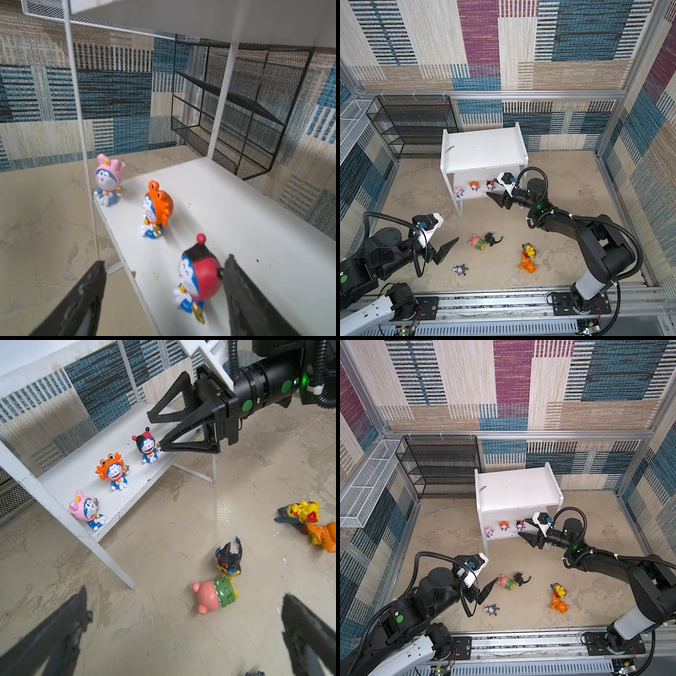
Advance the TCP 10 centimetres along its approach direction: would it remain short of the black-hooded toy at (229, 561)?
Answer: Yes
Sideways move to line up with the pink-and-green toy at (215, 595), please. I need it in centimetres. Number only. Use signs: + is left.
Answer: -4.8
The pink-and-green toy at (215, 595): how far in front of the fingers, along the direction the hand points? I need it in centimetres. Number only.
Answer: 14.3
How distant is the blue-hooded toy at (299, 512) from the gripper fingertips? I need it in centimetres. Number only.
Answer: 34.3
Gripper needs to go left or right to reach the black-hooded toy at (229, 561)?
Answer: right
